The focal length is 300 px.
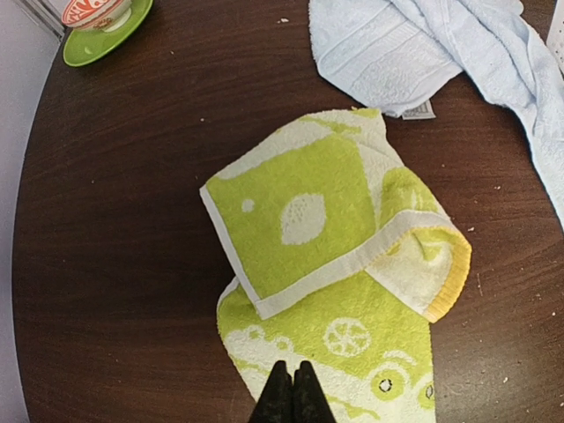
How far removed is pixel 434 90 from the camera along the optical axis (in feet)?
0.668

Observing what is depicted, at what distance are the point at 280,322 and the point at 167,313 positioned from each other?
3.69 inches

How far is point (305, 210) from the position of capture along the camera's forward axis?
0.194m

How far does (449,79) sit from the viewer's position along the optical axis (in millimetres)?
232

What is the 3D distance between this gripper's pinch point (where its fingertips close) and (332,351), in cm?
10.9

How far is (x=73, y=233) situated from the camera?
0.801ft

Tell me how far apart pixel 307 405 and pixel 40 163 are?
0.391 meters

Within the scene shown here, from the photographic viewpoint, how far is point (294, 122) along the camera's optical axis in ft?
0.666

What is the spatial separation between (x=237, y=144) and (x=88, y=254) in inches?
6.94

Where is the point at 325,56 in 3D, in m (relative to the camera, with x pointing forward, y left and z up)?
(0.240, -0.033, 0.148)

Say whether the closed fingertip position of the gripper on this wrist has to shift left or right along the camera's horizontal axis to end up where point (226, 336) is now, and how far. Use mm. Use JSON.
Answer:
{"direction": "left", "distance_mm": 46}

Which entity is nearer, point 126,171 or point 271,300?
point 271,300

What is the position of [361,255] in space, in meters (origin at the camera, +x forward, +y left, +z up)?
(0.192, -0.048, -0.023)

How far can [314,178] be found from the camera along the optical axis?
0.641ft

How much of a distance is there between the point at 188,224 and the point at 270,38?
0.659ft

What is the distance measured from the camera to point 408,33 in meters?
0.240

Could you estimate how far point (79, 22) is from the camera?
0.244 m

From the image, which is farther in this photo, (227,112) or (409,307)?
(227,112)

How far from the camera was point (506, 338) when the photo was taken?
0.595 feet

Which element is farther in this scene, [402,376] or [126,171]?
[126,171]

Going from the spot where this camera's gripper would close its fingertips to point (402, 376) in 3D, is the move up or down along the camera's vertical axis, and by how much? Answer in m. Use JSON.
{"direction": "down", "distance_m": 0.056}

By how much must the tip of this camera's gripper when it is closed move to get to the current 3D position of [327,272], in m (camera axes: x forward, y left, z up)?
(0.101, -0.024, 0.018)

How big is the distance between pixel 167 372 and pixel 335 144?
8.60 inches

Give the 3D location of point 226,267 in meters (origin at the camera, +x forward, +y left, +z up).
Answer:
(0.220, 0.048, -0.036)

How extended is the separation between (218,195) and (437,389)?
0.728ft
